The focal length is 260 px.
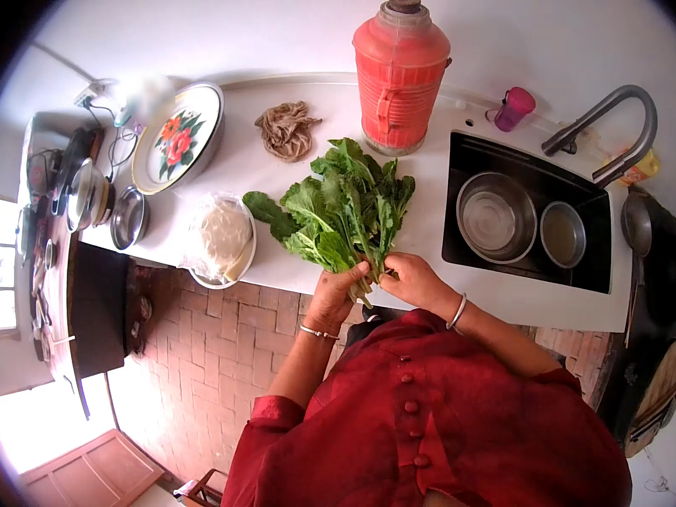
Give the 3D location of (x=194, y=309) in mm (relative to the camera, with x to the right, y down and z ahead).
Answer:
(-898, 331, 1414)

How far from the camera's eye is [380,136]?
52.2 centimetres

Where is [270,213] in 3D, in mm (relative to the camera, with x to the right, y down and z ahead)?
(-163, -96, 607)

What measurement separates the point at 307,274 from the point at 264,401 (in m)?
0.31

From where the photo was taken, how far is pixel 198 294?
4.700ft

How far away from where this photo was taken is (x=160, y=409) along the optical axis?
4.562 feet

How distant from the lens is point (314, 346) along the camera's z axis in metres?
0.38

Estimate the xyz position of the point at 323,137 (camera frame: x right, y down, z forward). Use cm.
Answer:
(-4.0, -29.4, 61.5)

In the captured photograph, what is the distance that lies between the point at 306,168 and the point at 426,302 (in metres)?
0.43

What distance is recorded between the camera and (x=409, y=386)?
218 mm

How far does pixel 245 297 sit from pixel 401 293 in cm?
118.7

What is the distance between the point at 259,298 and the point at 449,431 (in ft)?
4.26

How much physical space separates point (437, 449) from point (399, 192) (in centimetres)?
47.9

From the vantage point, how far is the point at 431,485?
115 millimetres

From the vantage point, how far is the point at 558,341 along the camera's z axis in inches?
34.33

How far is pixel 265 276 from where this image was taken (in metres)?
0.58

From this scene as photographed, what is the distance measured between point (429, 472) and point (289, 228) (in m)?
0.53

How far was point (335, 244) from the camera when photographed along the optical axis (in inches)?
16.10
